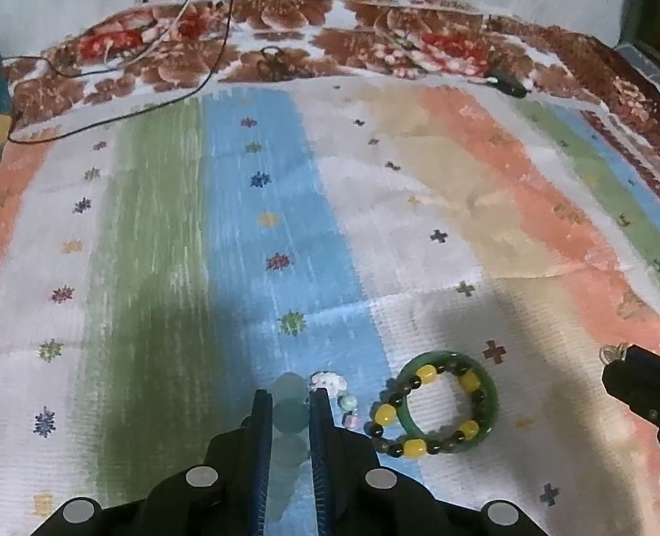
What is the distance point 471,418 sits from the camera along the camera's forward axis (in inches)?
9.51

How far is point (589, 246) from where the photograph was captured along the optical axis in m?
0.369

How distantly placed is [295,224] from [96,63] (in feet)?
1.873

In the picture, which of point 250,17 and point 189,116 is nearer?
point 189,116

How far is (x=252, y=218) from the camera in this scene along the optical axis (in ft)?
1.157

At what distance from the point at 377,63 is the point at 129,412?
646 millimetres

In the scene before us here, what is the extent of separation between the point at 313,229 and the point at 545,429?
24.9 cm

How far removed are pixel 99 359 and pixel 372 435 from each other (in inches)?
7.70

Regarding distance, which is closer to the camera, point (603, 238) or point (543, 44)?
point (603, 238)

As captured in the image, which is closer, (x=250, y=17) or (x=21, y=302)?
(x=21, y=302)

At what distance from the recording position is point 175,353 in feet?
0.846

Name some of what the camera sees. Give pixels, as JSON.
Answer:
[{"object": "green jade bangle", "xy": [447, 407]}]

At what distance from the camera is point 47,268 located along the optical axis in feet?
0.961

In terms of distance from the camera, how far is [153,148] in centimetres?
41.9

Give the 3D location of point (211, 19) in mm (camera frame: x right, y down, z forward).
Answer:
(-221, -508, 662)

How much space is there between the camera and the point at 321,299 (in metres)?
0.298

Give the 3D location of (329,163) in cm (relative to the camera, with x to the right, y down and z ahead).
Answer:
(0.1, -11.2, 41.4)

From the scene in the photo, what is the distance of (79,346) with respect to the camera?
247 mm
